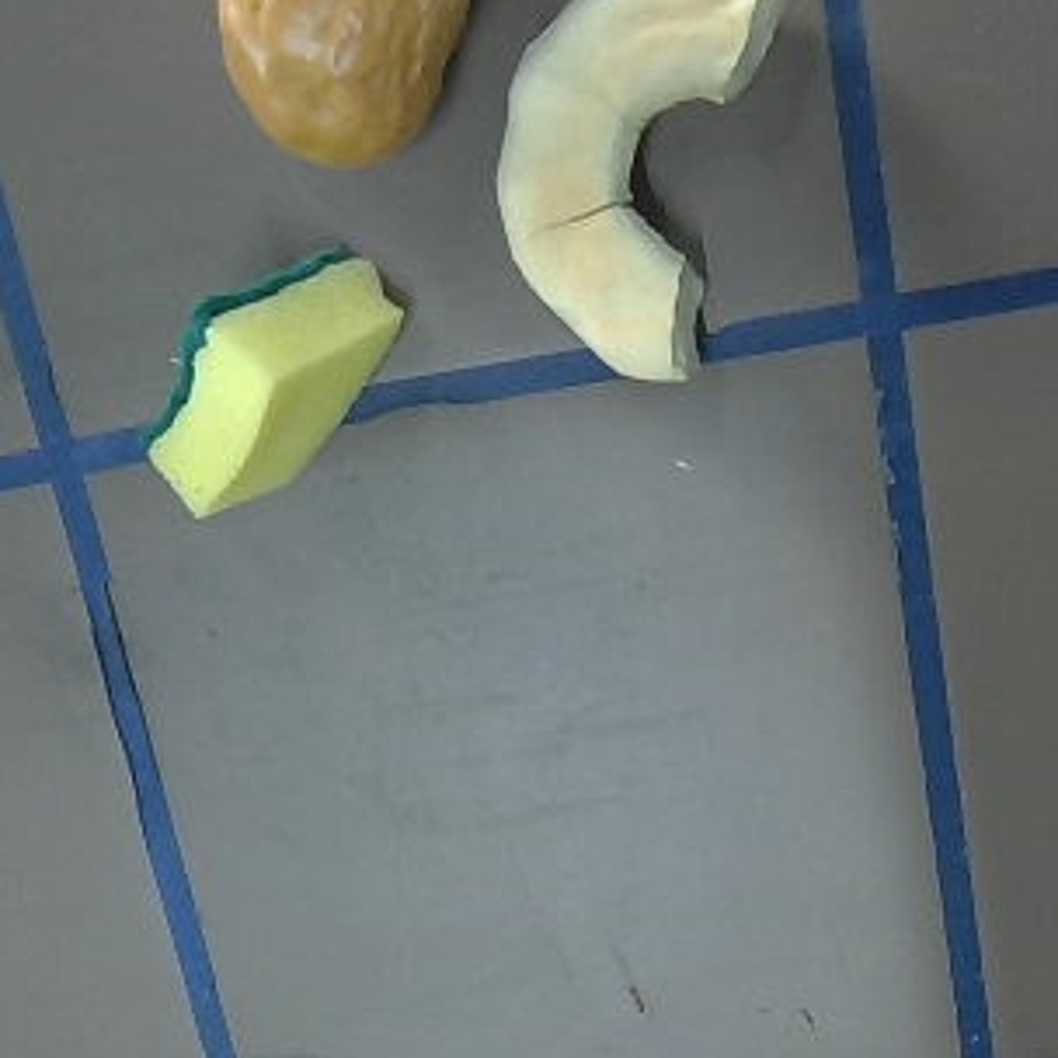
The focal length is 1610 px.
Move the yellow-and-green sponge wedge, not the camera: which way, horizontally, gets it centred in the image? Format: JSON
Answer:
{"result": "right"}
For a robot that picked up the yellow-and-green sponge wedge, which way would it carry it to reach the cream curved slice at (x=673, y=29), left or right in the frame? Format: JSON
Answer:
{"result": "right"}
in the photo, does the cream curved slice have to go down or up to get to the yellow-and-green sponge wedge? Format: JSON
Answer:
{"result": "down"}
